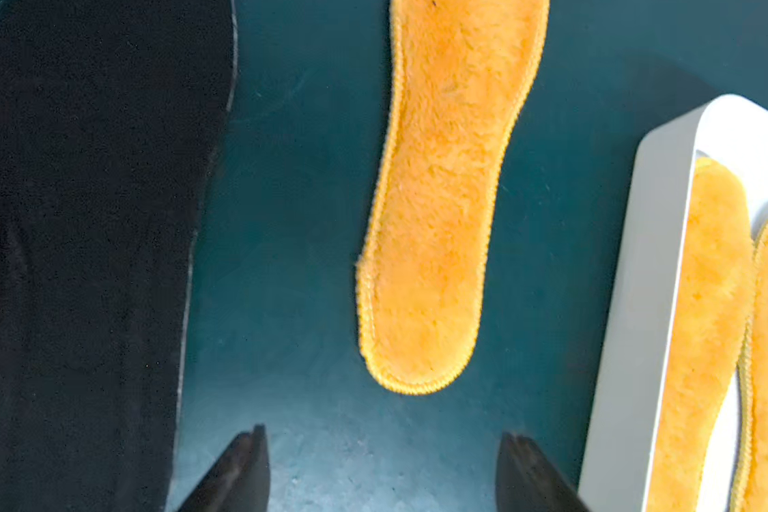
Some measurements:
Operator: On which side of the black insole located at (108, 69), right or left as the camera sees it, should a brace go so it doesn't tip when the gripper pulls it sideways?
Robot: Right.
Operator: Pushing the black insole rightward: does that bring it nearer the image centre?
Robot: Yes.
